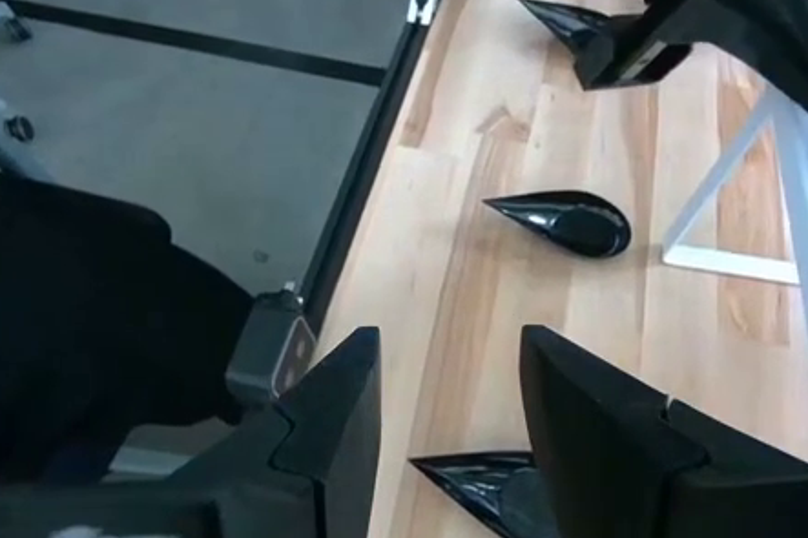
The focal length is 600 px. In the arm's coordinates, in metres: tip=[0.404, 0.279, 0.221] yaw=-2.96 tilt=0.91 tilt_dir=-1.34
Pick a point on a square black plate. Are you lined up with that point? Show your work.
Square black plate: pixel (506, 487)
Spot straight below the gripper: (458, 525)
Offset right in the picture ≈ 0.024 m
Offset up in the picture ≈ 0.015 m
Picture right, in the arm's axes = (cos(yaw), sin(yaw)) = (cos(-2.96), sin(-2.96)) = (-0.984, -0.181)
Picture up, in the arm's axes = (-sin(yaw), cos(yaw)) = (0.181, -0.984)
Move = offset right × picture right + offset up × picture up = 0.024 × (-0.984, -0.181) + 0.015 × (0.181, -0.984) = (-0.021, -0.019) m
Target = tip + move = (0.404, 0.279) + (-0.021, -0.019) = (0.383, 0.260) m
Length of the move = √((-0.021)² + (-0.019)²) = 0.028 m
Lined up (within 0.02 m)? 0.028 ≥ 0.02, so no
